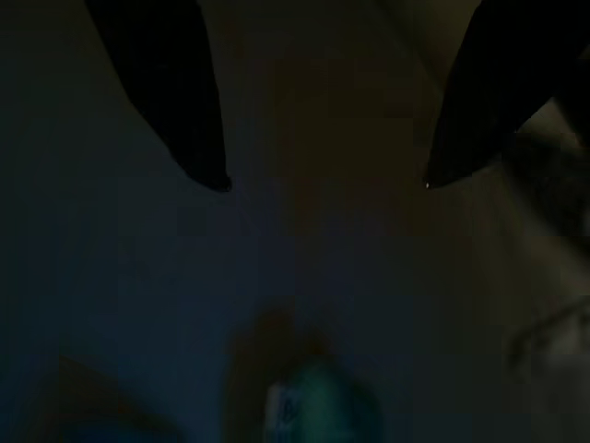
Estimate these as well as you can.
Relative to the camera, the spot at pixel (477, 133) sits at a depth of 3.1 in.
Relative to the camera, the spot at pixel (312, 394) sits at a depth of 5.6 in.
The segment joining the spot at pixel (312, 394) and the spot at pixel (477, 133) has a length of 4.4 in.
